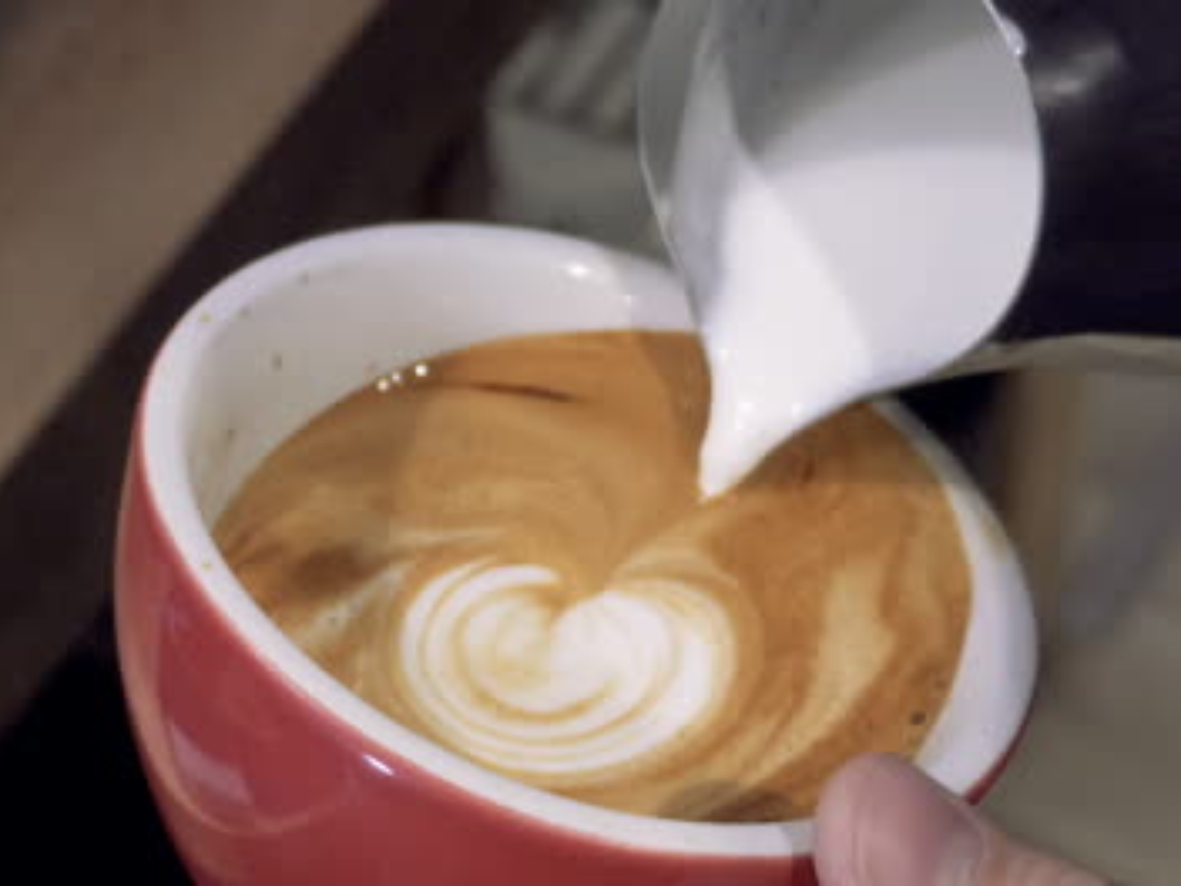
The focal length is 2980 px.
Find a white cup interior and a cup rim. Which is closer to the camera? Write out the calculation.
White cup interior: pixel (454, 307), depth ≈ 33.9 cm
Cup rim: pixel (424, 753), depth ≈ 27.3 cm
Depths: 27.3 < 33.9
Answer: cup rim
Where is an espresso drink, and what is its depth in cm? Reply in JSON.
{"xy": [612, 575], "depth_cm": 33.3}
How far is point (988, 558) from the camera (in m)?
0.32
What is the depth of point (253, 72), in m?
0.39
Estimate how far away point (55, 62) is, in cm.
38.9
